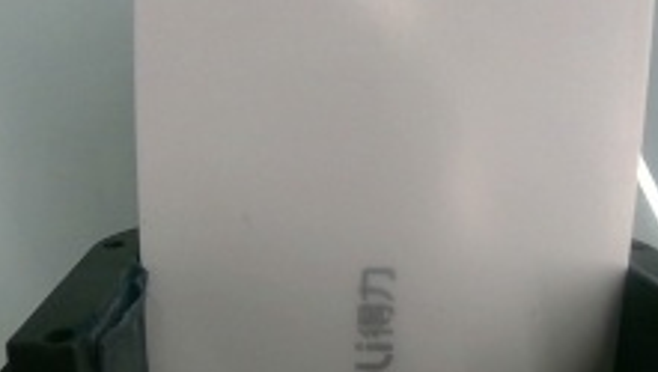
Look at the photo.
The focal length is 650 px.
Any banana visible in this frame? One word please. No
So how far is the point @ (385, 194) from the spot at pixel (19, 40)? Approximately 9.3 centimetres
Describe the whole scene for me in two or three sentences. A pale, smooth, flat-faced object fills most of the view, with dark grey lettering running sideways near the bottom. Black gripper parts sit at the lower left and lower right edges. The background is a plain grey-green surface, with a bright white strip at the far right.
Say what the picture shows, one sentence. A close-up of a pale, smooth object with sideways printed lettering, between two black gripper parts.
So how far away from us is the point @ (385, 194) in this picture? Approximately 8.2 centimetres
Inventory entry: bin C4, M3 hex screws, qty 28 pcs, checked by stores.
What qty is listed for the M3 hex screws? The listed quantity is 28 pcs.
